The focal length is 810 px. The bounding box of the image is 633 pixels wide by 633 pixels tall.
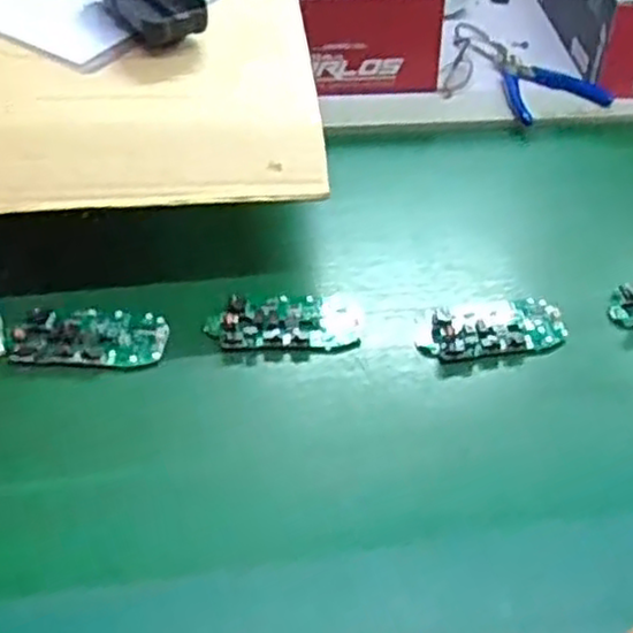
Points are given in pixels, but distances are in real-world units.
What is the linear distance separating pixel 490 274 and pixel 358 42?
270mm

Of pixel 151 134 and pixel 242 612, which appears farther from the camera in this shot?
pixel 151 134

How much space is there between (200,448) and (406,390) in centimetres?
12.9

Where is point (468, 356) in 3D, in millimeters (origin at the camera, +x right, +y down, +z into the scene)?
(98, 25, 512)

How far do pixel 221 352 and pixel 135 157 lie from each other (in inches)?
5.40

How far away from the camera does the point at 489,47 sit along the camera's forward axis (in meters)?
0.785

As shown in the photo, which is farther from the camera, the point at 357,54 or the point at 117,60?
the point at 357,54

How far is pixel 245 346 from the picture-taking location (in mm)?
516

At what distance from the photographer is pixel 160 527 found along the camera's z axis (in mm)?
433

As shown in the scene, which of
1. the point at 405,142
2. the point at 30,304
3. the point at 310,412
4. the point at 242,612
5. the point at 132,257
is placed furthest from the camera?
the point at 405,142

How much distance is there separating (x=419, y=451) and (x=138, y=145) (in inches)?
10.46

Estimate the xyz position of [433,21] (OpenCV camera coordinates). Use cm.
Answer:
(10.1, -25.4, 69.7)

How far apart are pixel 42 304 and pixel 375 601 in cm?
29.5

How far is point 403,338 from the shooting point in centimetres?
52.9

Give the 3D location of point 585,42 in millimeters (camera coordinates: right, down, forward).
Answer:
(260, -266, 768)

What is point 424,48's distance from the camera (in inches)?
28.04

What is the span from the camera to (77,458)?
466 millimetres

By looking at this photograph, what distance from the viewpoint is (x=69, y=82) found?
0.556m

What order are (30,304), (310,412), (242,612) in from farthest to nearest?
(30,304), (310,412), (242,612)

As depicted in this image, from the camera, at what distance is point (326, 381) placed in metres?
0.503

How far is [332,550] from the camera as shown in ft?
1.354

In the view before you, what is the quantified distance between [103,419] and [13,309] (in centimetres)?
10.8

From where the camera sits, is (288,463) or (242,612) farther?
(288,463)
